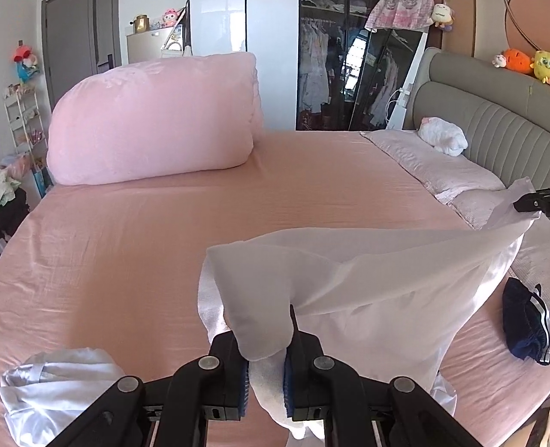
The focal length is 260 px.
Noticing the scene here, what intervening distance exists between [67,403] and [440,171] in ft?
3.865

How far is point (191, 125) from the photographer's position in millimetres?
739

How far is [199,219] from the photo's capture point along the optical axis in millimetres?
638

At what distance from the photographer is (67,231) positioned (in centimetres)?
57.6

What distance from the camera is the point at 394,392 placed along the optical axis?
6.1cm

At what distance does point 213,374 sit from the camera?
7.1cm

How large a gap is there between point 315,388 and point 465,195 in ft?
3.142

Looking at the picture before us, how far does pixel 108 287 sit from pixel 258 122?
27.95 inches

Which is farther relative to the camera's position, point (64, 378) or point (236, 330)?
point (64, 378)

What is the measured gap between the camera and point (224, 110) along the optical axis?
0.748 meters

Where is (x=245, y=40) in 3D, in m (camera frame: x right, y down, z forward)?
(-0.196, -1.323, 1.559)

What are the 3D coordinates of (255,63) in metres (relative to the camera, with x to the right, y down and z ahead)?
(-0.065, -0.575, 0.823)

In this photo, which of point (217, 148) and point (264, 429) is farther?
point (217, 148)

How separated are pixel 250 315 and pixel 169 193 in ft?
2.362

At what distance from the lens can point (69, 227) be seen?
23.36 inches

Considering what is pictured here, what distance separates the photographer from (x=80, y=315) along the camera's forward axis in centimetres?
37.5

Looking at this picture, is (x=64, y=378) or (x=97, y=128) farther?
(x=97, y=128)

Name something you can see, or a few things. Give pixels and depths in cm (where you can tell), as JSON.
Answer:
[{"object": "crumpled white garment", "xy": [54, 387]}, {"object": "pink bed", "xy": [131, 249], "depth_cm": 53.5}, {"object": "rolled pink duvet", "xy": [152, 121], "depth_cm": 70.0}, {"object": "dark blue garment", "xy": [528, 322]}]
